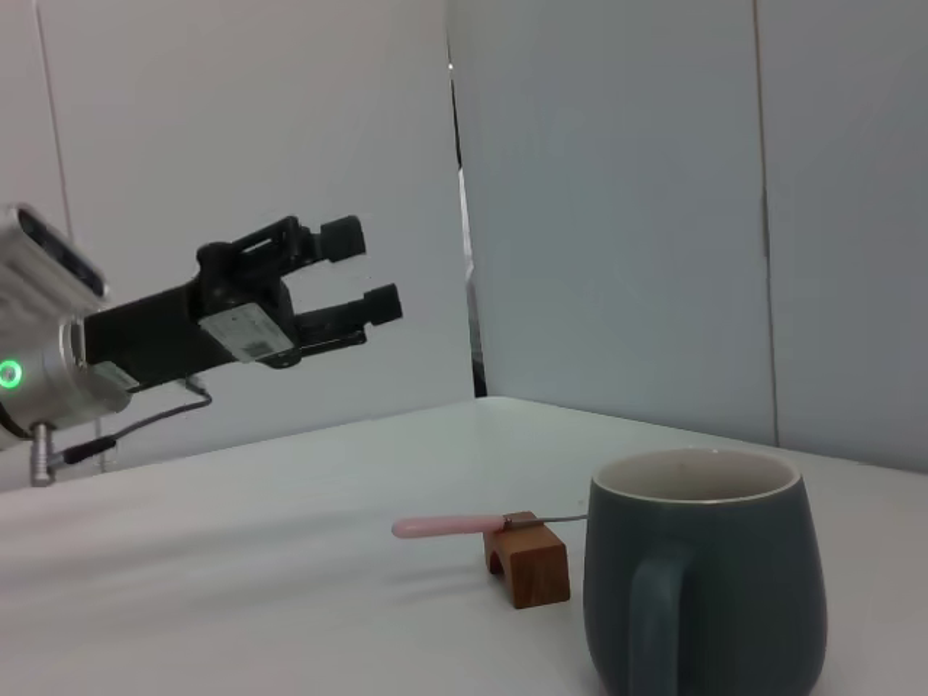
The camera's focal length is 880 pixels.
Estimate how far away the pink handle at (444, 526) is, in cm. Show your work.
Actual size ≈ 6.1 cm
Edge pixels: (392, 529), (505, 523)
Size in the image = √((505 − 392)² + (529 − 523)²) = 113 px
Distance = focal length × actual size ÷ size in the image = 880 × 6.1 ÷ 113 = 47.5 cm
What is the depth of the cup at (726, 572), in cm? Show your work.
Actual size ≈ 8.3 cm
Edge pixels: (586, 572), (821, 572)
Size in the image = 821 − 586 = 235 px
Distance = focal length × actual size ÷ size in the image = 880 × 8.3 ÷ 235 = 31.1 cm
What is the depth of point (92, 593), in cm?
51.5
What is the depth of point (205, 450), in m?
0.897
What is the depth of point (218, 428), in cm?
90.2
